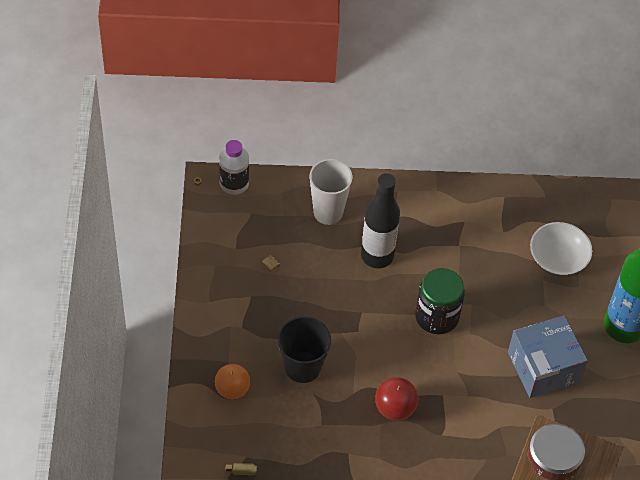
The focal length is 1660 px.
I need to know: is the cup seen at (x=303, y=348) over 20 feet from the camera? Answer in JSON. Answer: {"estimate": false}
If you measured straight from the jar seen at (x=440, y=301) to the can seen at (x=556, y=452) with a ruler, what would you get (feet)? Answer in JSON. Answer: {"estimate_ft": 1.2}
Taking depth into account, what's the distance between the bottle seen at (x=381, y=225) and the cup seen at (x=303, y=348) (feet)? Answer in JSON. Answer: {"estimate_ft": 0.8}
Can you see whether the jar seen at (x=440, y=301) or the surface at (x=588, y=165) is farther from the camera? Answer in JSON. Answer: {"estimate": "surface at (x=588, y=165)"}
